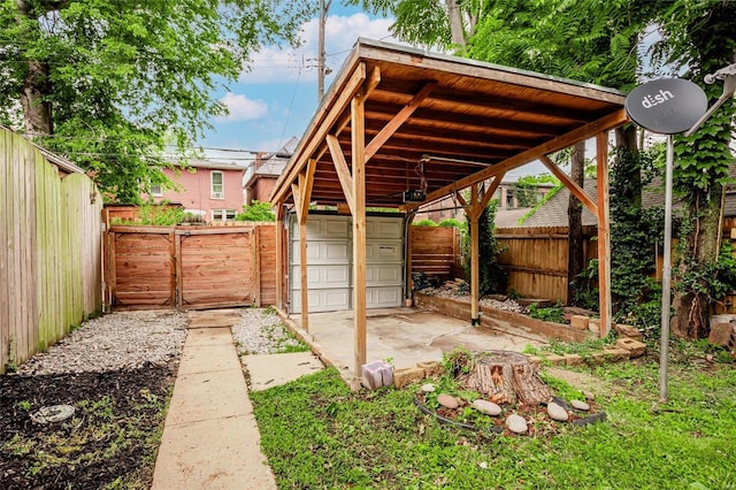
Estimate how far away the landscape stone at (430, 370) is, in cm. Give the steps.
Edge pixels: (416, 366), (441, 364)
Physical size ≈ 22.4 cm
Size in the image = √((441 − 416)² + (366 − 364)²) = 25 px
Focal length ≈ 370 px
Depth = focal length × physical size / size in the image = 370 × 22.4 / 25 = 331.5 cm
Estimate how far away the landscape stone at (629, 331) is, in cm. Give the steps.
Edge pixels: (613, 328), (642, 334)
Physical size ≈ 33.4 cm
Size in the image = √((642 − 613)² + (334 − 328)²) = 30 px
Depth = focal length × physical size / size in the image = 370 × 33.4 / 30 = 411.9 cm
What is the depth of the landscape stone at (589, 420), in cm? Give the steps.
Edge pixels: (573, 423), (606, 415)
Physical size ≈ 22.8 cm
Size in the image = √((606 − 573)² + (423 − 415)²) = 34 px
Depth = focal length × physical size / size in the image = 370 × 22.8 / 34 = 248.1 cm
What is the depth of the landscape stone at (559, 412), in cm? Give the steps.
Edge pixels: (546, 405), (569, 420)
Physical size ≈ 17.9 cm
Size in the image = √((569 − 546)² + (420 − 405)²) = 27 px
Depth = focal length × physical size / size in the image = 370 × 17.9 / 27 = 245.3 cm
